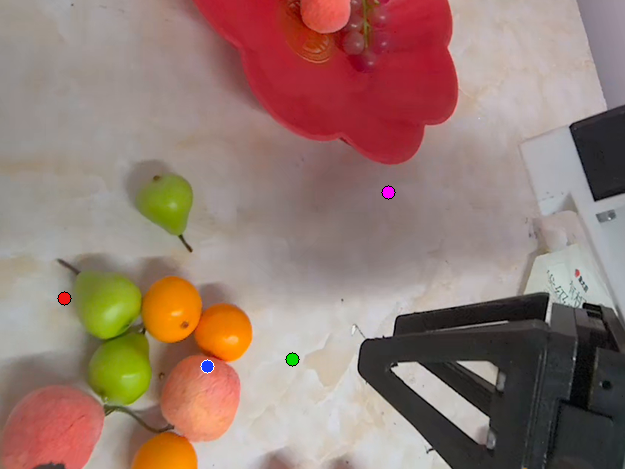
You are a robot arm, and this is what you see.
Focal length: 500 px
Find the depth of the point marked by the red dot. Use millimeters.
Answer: 263
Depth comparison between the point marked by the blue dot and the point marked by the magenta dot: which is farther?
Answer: point marked by the magenta dot
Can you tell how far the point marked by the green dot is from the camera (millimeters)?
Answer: 335
